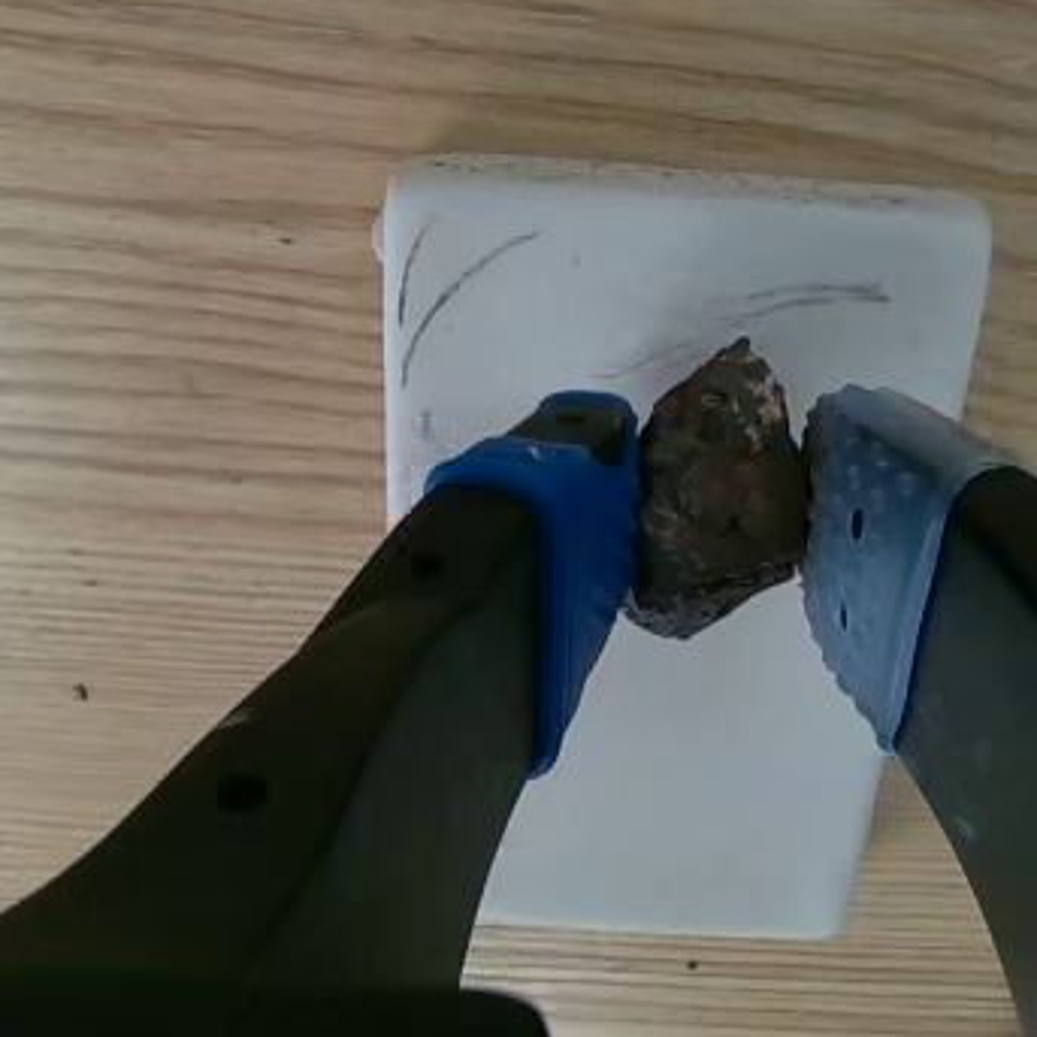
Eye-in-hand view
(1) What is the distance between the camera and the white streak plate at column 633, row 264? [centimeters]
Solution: 11.9 centimeters
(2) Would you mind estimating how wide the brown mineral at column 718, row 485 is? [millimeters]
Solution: 19 millimeters
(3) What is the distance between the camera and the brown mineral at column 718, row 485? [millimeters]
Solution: 134 millimeters
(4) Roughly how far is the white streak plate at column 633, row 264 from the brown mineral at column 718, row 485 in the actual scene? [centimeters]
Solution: 2.9 centimeters
